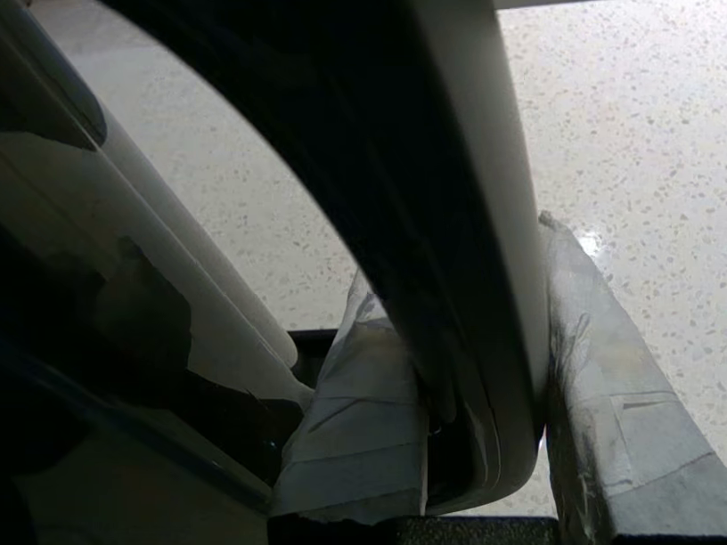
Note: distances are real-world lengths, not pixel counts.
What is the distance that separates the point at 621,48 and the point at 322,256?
21.9 cm

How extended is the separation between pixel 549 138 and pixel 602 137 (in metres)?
0.028

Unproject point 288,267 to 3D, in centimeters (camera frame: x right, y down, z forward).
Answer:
(-3.8, -0.2, 29.8)

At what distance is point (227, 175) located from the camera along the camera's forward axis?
351 millimetres

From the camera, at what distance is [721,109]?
0.928 ft

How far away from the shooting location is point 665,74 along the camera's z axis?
0.307 metres

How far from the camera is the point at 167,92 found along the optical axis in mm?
422

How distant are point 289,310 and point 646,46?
10.18 inches

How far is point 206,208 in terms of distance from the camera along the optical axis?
0.343 metres

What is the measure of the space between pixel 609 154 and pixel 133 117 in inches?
12.68

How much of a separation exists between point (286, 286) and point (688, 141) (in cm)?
21.8

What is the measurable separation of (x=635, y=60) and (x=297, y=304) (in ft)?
0.787

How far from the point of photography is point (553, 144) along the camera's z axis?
300 mm

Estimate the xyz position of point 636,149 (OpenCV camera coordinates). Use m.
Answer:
(0.142, -0.064, 0.284)

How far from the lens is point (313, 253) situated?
0.299 metres

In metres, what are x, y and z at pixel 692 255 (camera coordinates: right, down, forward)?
(0.147, -0.008, 0.242)

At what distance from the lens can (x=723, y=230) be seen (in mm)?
244

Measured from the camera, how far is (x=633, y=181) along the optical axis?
0.273 metres
